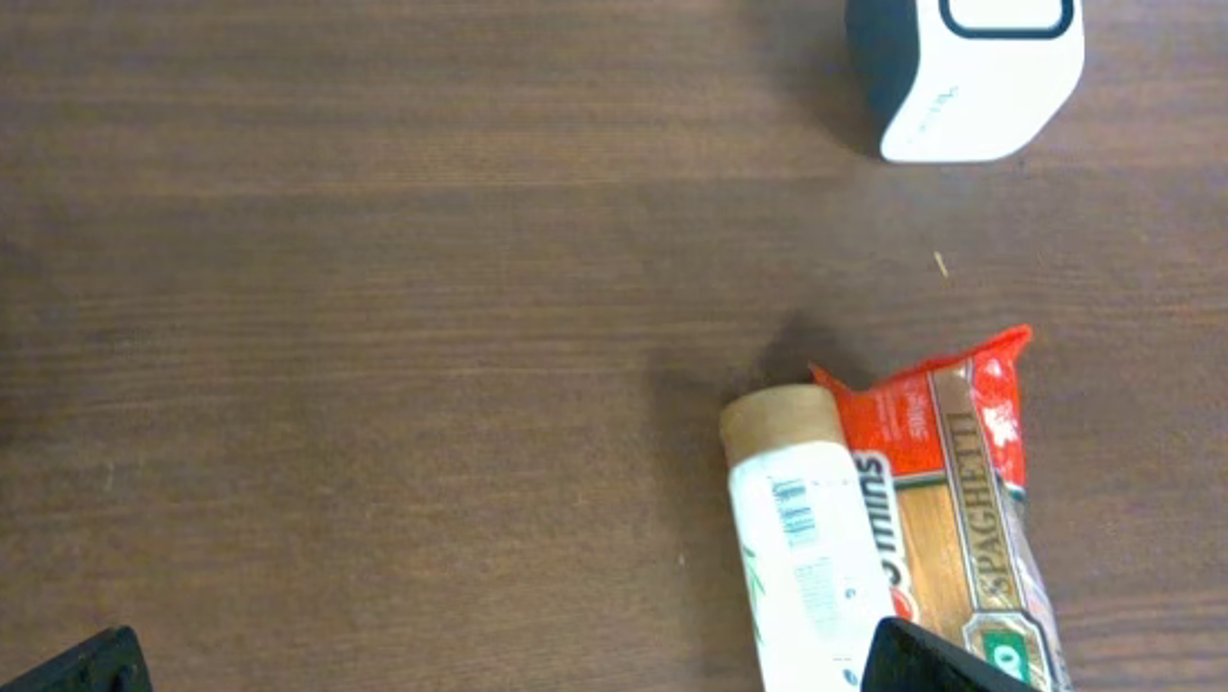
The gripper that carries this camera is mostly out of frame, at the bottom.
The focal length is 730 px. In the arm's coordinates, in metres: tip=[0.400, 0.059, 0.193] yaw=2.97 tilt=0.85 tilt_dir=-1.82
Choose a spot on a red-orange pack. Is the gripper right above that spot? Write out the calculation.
Red-orange pack: pixel (930, 425)
Where the gripper would land: (463, 690)
Error right in the picture ≈ 0.184 m
Error up in the picture ≈ 0.100 m
Picture right, in the arm's axes = (cos(yaw), sin(yaw)) = (cos(2.97), sin(2.97)) = (-0.985, 0.171)
Picture up, in the arm's axes = (-sin(yaw), cos(yaw)) = (-0.171, -0.985)
Move = error right * picture right + error up * picture up = 0.184 * (-0.985, 0.171) + 0.100 * (-0.171, -0.985) = (-0.198, -0.067) m
Target = tip + move = (0.400, 0.059) + (-0.198, -0.067) = (0.202, -0.008) m
Distance to move = sqrt((-0.198)^2 + (-0.067)^2) = 0.209 m
Lined up (within 0.02 m)? 0.209 >= 0.02, so no
